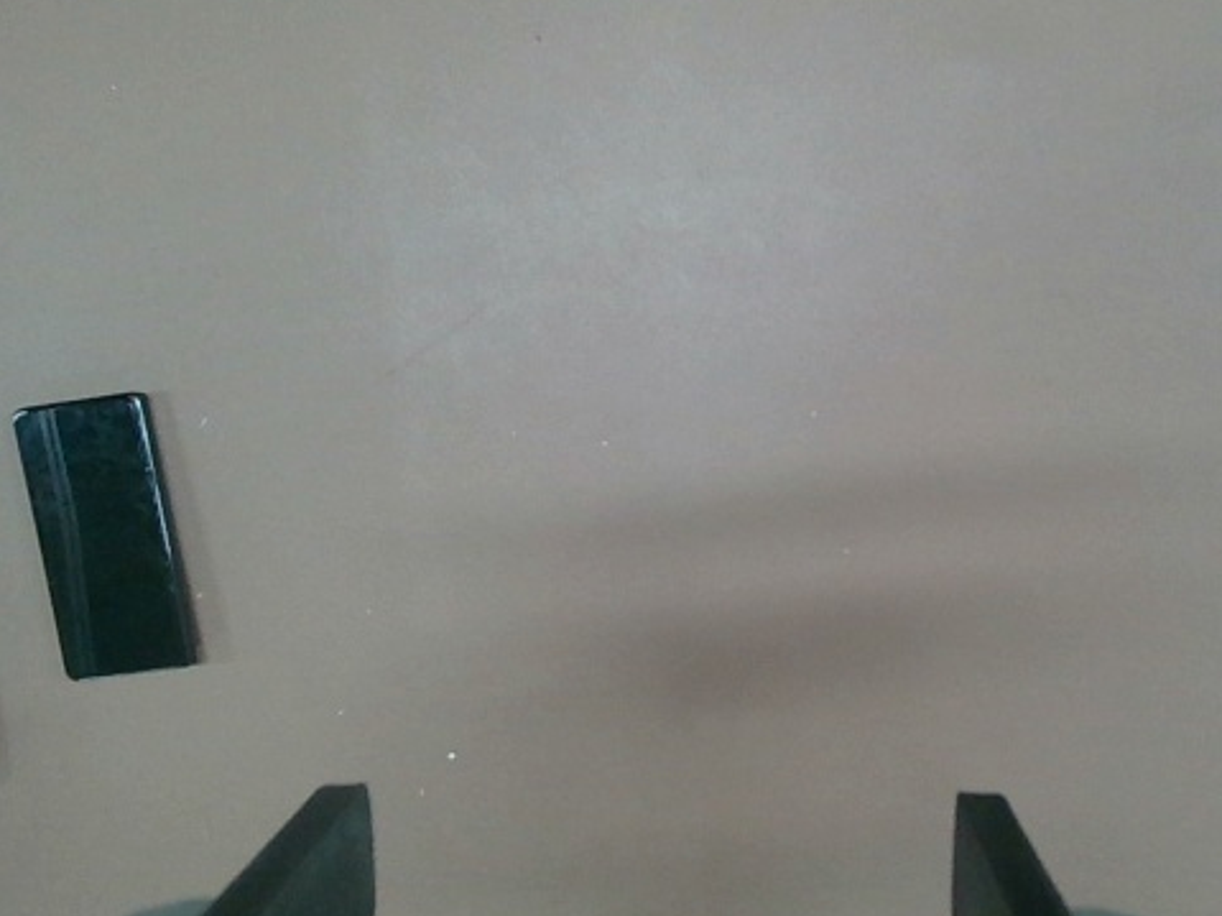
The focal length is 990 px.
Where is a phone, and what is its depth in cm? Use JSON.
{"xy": [116, 580], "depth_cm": 55.6}
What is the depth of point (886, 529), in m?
0.562
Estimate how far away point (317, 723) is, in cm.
57.2
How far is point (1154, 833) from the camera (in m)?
0.585
